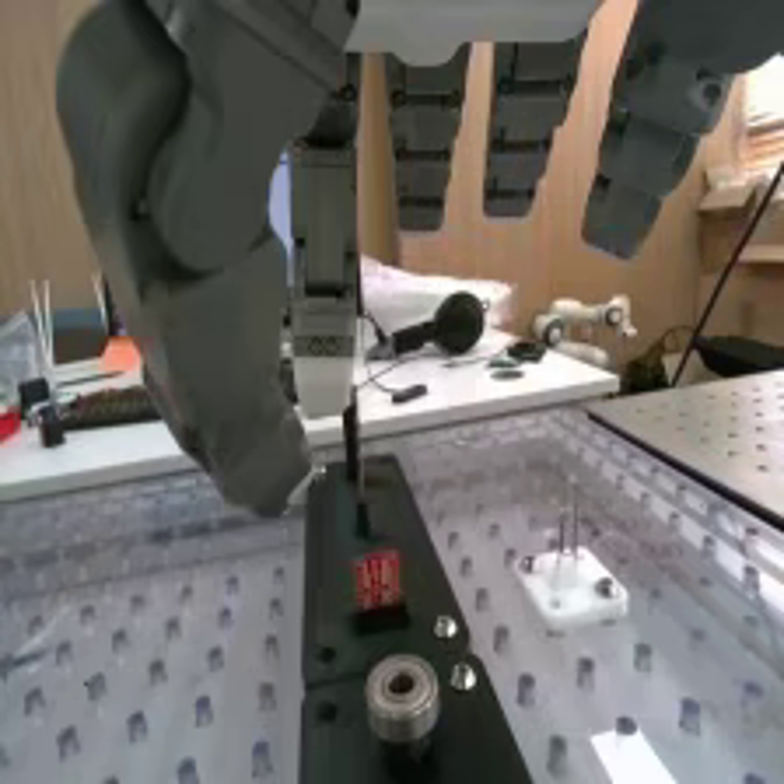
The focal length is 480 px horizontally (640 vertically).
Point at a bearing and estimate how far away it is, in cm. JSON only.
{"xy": [404, 701], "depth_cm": 14.8}
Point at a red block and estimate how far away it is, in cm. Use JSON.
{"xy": [379, 582], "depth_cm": 20.8}
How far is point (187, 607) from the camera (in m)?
0.243
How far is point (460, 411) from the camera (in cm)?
73.2
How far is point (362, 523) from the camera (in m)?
0.277
